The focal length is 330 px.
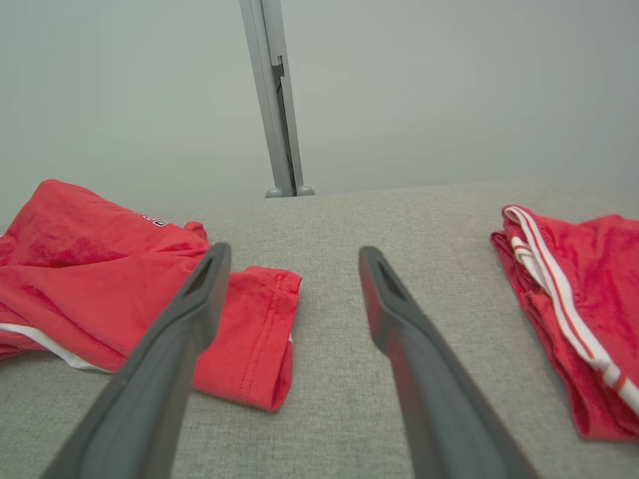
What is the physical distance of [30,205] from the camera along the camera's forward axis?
0.874 feet

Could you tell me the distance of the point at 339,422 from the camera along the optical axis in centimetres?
17.3

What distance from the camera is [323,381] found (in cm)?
19.1

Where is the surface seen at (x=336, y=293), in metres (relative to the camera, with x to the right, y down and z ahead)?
(0.012, 0.040, 0.250)

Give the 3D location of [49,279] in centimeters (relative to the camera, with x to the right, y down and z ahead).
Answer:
(-19.7, 2.9, 22.2)

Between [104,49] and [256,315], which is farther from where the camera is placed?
[104,49]

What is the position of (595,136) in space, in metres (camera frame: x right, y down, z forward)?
(0.516, -0.194, 0.621)

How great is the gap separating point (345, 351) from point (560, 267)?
0.506 feet

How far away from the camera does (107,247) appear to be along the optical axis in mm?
247

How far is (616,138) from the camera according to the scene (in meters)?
0.620

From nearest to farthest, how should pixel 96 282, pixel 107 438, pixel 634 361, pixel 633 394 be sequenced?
pixel 107 438
pixel 633 394
pixel 634 361
pixel 96 282

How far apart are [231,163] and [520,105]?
0.568 m

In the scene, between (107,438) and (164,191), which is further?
(164,191)

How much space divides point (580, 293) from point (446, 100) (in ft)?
1.624

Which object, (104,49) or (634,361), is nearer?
(634,361)

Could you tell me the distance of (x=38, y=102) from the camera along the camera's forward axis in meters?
0.637

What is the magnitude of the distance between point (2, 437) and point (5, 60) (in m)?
0.783

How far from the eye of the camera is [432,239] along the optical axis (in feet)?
0.989

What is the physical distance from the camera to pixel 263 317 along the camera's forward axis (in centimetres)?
20.5

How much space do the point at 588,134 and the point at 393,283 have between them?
2.440 feet

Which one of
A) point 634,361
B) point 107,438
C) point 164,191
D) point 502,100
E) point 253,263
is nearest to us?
point 107,438

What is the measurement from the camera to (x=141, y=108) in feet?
2.086

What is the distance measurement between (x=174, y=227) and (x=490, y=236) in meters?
0.274
